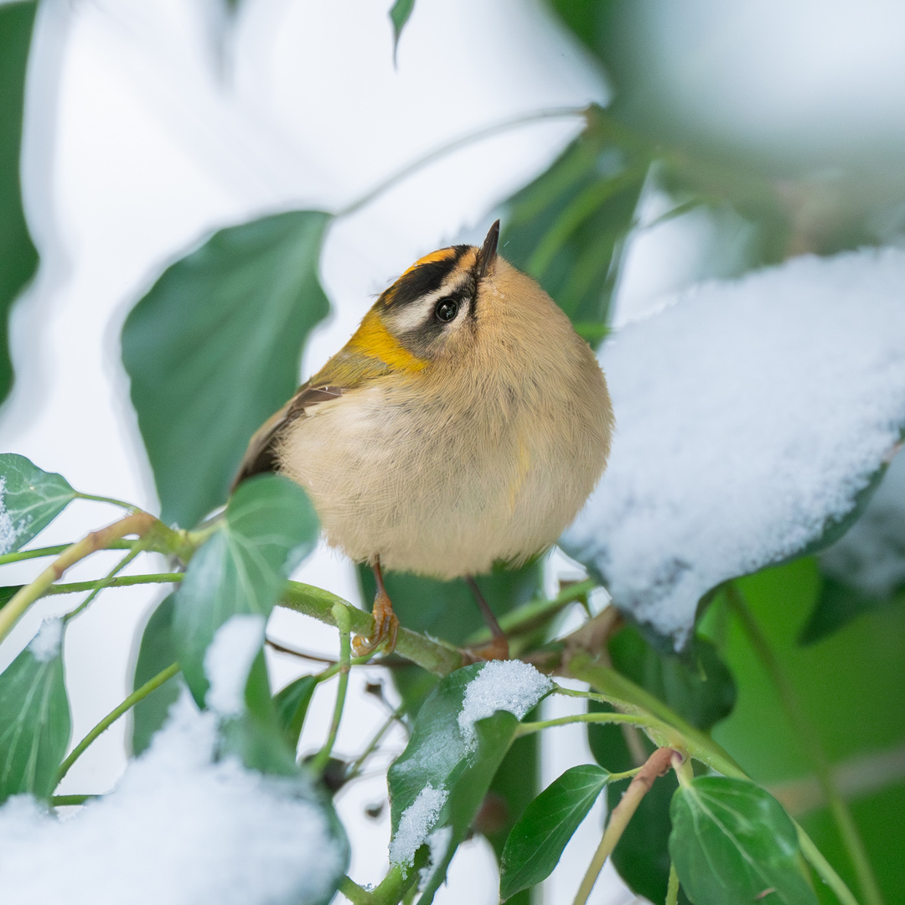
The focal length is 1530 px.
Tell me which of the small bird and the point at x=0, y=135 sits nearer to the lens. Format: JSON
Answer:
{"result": "small bird"}
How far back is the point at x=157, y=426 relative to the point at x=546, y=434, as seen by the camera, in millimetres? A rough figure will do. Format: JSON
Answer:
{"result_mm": 41}
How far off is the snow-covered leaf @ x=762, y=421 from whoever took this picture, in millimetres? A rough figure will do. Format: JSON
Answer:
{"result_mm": 235}
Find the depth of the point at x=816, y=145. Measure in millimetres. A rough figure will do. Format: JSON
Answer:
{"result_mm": 347}
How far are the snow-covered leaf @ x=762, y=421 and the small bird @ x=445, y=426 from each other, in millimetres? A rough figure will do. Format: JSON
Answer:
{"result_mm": 49}
